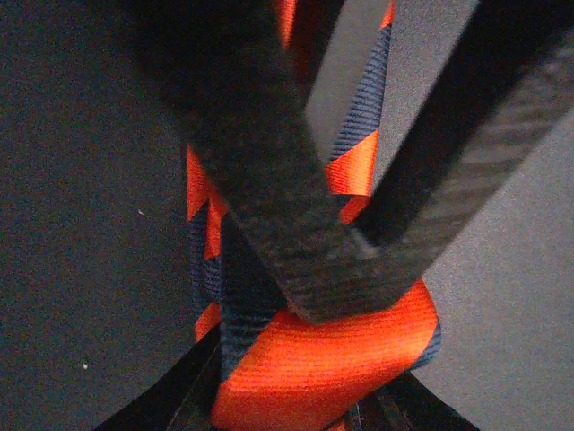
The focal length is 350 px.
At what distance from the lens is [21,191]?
0.094 m

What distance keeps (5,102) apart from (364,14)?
93 millimetres

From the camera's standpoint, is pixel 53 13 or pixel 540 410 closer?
pixel 53 13

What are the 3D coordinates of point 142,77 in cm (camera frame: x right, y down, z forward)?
(-3.9, -3.7, 9.3)

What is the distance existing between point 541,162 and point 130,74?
120 mm

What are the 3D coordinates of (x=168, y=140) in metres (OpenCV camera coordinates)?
(-0.032, -0.021, 0.095)

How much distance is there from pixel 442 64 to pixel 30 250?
0.415ft

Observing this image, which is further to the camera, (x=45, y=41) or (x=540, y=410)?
(x=540, y=410)

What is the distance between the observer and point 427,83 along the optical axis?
0.099m

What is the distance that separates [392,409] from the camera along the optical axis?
0.060 m

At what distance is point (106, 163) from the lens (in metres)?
0.095

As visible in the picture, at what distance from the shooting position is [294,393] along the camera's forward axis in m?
0.061

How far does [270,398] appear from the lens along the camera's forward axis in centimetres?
6.2

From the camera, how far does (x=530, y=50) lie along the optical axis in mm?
30

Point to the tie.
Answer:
[315,359]

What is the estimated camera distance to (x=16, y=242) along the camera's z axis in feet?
0.314
